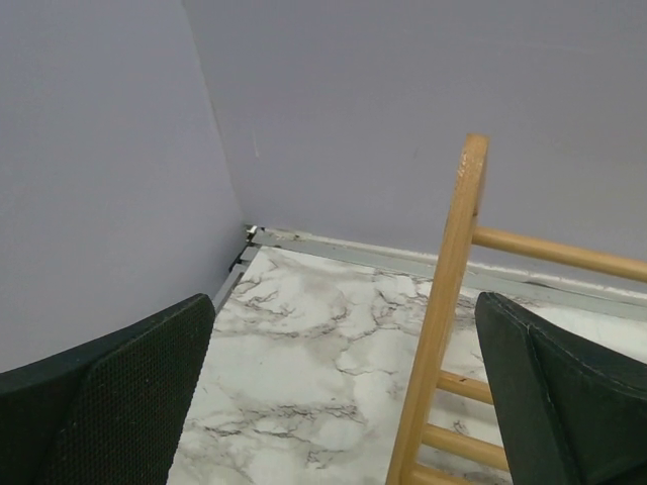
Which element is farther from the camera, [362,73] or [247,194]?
[247,194]

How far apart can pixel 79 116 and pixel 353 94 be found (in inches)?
8.56

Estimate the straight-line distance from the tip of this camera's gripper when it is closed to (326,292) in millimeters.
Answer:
316

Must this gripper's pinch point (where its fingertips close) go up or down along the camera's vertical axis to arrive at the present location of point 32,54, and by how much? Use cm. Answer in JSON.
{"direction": "up", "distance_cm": 13.4}

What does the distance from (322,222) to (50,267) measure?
28.5 cm

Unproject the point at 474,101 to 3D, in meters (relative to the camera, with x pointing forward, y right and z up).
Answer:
(0.363, 0.129, 0.120)

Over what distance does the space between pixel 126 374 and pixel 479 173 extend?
0.561ft

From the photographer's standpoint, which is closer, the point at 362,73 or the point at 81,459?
the point at 81,459

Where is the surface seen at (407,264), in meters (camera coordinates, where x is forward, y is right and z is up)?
(0.487, 0.096, -0.024)

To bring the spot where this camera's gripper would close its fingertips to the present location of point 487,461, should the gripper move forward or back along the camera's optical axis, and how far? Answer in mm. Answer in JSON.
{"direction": "forward", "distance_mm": 141}

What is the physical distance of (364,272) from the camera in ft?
1.575

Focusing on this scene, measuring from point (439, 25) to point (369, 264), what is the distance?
0.254 meters

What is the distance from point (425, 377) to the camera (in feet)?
0.697

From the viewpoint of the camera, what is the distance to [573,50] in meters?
0.308

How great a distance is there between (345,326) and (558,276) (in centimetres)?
24.0

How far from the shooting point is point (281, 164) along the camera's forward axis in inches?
19.24

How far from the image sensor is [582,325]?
40.6cm

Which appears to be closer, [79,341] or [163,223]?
[79,341]

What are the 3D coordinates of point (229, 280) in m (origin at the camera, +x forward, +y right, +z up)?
(0.510, -0.105, -0.043)

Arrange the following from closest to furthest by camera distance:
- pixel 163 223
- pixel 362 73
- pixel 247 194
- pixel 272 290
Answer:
1. pixel 362 73
2. pixel 163 223
3. pixel 272 290
4. pixel 247 194

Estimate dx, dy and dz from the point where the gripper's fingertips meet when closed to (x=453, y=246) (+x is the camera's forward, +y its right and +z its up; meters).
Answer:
(0.059, 0.056, 0.019)

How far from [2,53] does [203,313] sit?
0.228 meters

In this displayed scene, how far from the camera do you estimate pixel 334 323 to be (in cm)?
43.4

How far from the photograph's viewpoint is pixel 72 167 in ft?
1.048

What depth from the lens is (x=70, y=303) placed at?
336mm

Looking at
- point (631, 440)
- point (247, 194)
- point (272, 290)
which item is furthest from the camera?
point (247, 194)

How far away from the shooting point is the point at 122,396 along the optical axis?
96mm
